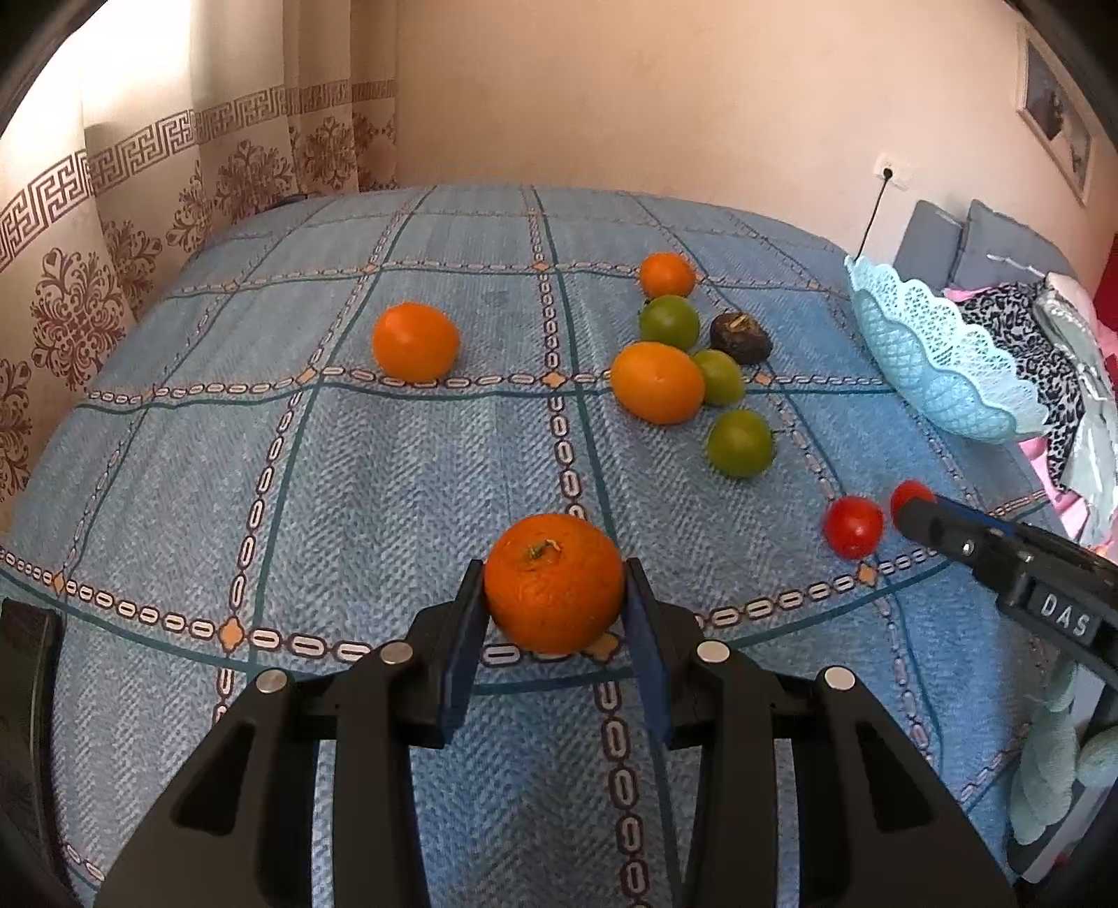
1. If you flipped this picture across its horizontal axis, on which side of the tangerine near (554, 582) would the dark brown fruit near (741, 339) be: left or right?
Right.
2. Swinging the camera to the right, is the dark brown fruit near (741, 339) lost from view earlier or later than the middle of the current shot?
Later.
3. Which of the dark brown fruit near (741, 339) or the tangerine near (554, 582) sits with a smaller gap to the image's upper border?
The dark brown fruit.
